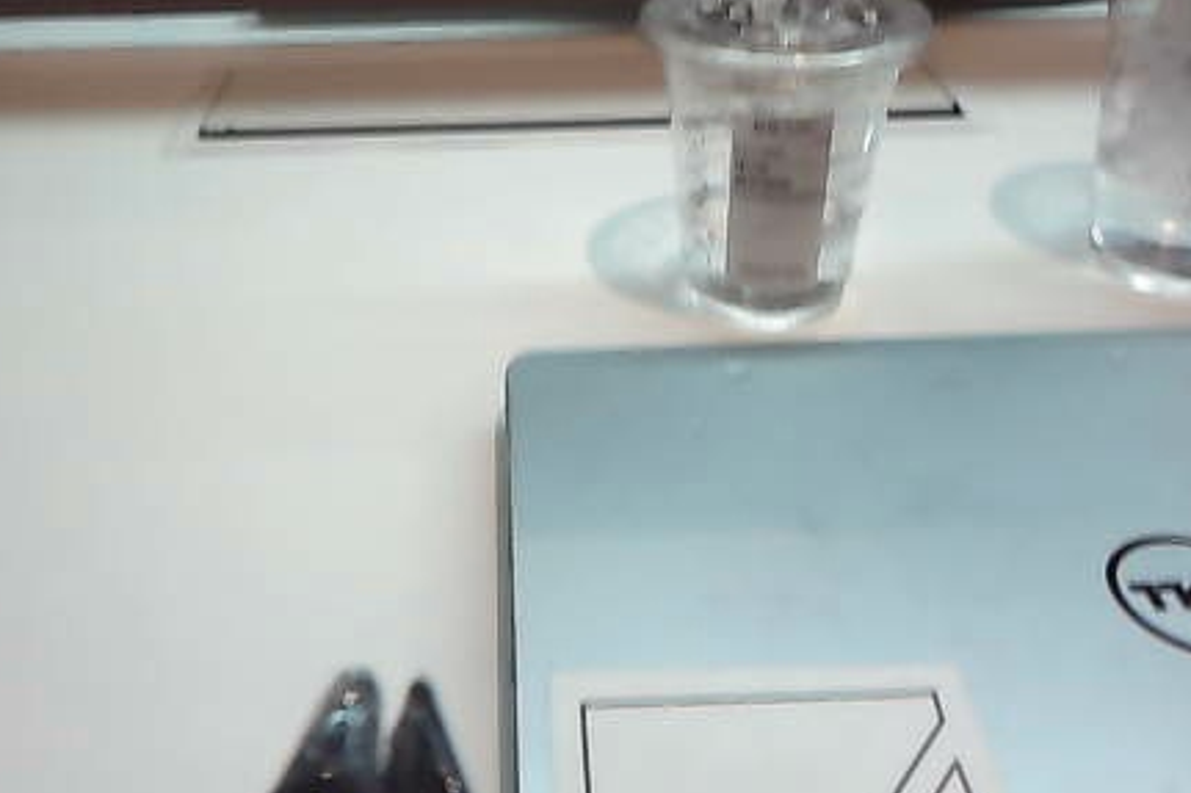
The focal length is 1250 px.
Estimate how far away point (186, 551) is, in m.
0.357
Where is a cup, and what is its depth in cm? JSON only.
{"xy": [783, 45], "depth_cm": 40.1}
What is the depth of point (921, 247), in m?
0.501
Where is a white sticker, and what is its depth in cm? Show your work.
Pixel: (777, 772)
Endpoints: (559, 775), (996, 775)
Span in the image = 996 - 559 = 437 px
True span ~ 9.0 cm
Depth = focal length * true span / span in the image = 1250 * 9.0 / 437 = 25.7 cm
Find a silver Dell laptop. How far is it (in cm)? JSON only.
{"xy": [1073, 551], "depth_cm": 31.5}
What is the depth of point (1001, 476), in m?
0.342
